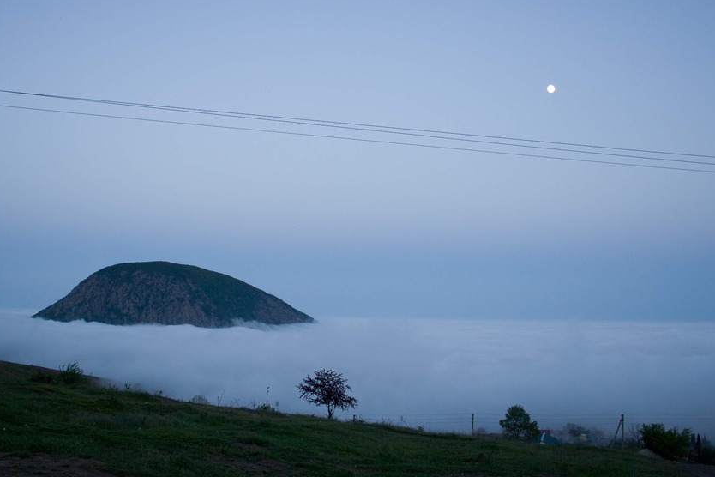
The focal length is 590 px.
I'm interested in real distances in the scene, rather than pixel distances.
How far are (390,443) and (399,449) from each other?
1.74 m

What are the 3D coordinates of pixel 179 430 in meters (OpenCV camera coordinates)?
(-4.83, 5.20, 15.85)

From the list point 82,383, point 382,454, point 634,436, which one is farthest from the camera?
point 634,436

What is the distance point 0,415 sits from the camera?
13650mm

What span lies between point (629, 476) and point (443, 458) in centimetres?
495

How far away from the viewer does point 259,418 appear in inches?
881

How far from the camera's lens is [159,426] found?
1617 cm

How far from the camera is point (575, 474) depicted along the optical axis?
14894mm

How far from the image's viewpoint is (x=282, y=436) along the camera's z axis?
58.4 ft

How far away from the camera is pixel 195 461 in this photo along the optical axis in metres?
12.1

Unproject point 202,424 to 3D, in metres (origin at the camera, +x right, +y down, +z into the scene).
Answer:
(-4.93, 5.91, 18.61)

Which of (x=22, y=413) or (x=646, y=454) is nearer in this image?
(x=22, y=413)

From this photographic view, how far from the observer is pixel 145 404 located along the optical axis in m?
21.9

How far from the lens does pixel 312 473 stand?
1281 cm

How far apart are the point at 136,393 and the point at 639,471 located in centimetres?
2059

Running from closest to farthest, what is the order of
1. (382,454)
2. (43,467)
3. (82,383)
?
(43,467) → (382,454) → (82,383)

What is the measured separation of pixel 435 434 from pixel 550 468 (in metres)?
12.8

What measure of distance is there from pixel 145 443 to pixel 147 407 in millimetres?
8638

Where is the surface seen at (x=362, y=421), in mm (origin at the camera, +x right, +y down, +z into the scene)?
(225, 8950, 28629)

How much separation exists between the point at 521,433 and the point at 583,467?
3867 cm

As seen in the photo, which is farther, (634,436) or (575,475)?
(634,436)

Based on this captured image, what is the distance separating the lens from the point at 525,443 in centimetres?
2630

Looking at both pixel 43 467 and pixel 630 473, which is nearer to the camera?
pixel 43 467
